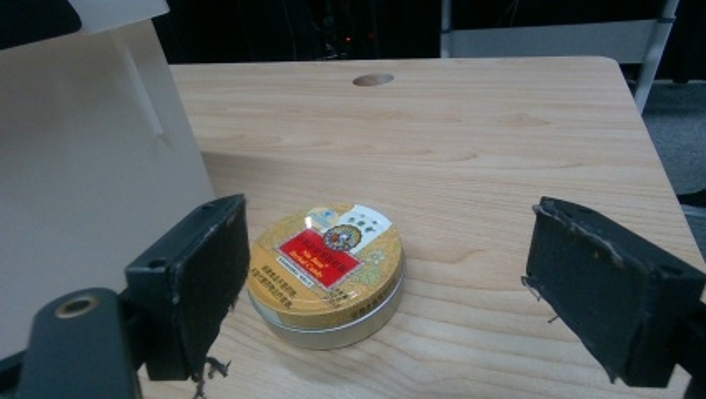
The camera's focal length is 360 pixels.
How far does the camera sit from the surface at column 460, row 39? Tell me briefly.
The camera is 1.253 meters from the surface at column 460, row 39.
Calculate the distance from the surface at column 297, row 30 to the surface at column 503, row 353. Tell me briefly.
Just about 1.632 meters.
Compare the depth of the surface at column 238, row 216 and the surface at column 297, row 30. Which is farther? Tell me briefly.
the surface at column 297, row 30
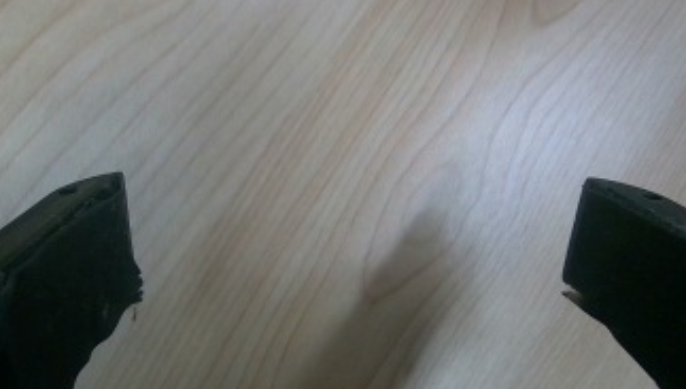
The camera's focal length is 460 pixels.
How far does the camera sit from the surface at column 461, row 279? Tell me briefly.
The camera is 0.128 meters from the surface at column 461, row 279.
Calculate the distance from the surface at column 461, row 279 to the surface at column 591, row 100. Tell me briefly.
Just about 0.067 meters.
